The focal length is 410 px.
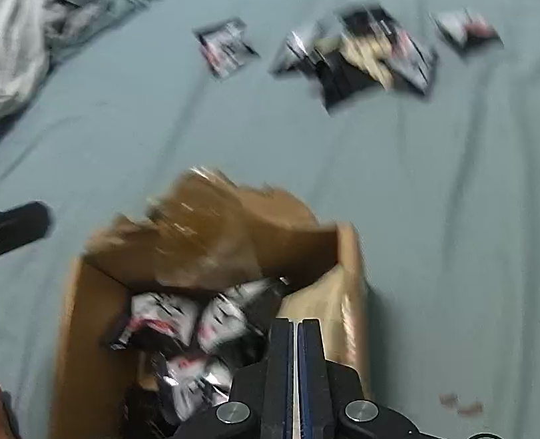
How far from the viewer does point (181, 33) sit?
1.766ft

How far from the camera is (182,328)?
248 millimetres

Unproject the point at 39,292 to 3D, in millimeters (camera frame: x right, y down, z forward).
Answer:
(-223, 69, 348)

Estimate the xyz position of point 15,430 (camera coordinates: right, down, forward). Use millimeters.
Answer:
(-226, 182, 274)

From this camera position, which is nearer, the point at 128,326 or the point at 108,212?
the point at 128,326

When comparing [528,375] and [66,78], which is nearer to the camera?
[528,375]

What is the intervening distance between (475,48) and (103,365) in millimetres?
421

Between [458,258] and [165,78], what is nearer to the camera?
[458,258]

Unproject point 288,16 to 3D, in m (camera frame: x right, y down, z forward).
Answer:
(0.021, -0.255, 0.472)

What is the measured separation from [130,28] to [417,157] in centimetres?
56.0

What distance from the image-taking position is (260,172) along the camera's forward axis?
0.34 meters

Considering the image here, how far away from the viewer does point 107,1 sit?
0.65 m

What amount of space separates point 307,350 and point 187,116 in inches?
13.97

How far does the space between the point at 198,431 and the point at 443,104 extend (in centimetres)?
32.3

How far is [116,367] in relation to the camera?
0.26 metres

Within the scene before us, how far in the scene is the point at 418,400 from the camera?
20.7 cm

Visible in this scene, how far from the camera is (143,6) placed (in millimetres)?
668

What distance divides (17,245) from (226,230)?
107 millimetres

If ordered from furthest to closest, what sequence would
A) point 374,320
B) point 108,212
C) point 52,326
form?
point 108,212, point 52,326, point 374,320

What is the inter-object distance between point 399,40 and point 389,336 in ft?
0.91

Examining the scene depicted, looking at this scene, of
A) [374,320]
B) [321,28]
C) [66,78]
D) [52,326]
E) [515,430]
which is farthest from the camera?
[66,78]

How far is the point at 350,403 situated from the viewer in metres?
0.08

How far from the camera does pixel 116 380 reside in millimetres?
259
